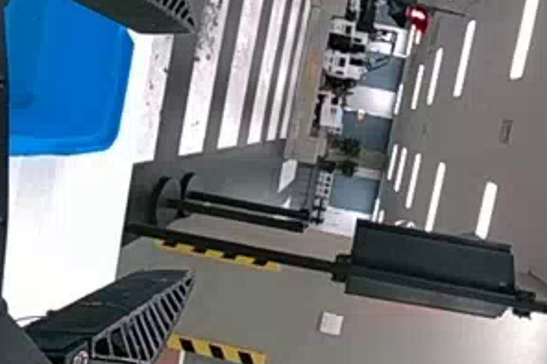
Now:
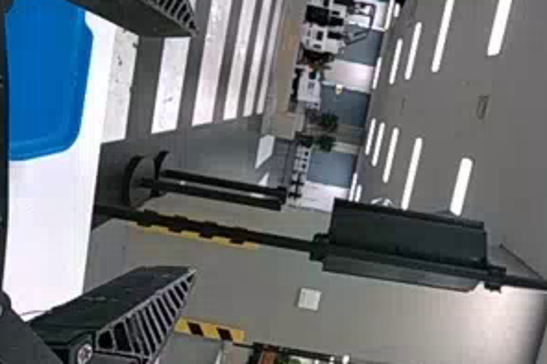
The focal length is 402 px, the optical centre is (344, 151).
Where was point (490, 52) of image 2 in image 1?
[513, 76]
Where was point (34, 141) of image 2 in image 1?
[77, 139]
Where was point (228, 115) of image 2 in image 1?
[252, 139]
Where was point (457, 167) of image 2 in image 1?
[481, 192]
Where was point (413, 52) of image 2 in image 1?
[434, 77]
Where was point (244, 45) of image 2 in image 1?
[269, 72]
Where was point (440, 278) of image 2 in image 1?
[466, 302]
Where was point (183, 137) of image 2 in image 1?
[209, 160]
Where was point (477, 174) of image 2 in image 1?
[502, 198]
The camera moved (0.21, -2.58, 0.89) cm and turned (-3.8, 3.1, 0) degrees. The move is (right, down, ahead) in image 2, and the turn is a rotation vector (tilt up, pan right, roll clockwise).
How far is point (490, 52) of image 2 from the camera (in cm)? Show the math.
Match in image 1: (513, 76)
Lens distortion: small
Corrected for the turn = (513, 76) rotated by (3.8, -3.1, 0) degrees = (490, 50)
Shift in y = 50 - 52 = -2 px, too small to triangulate
Depth ≈ 421.4 cm
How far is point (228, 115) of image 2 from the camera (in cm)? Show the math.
Match in image 1: (252, 139)
Lens distortion: small
Corrected for the turn = (252, 139) rotated by (3.8, -3.1, 0) degrees = (228, 112)
Shift in y = 112 - 115 = -3 px, too small to triangulate
Depth ≈ 414.6 cm
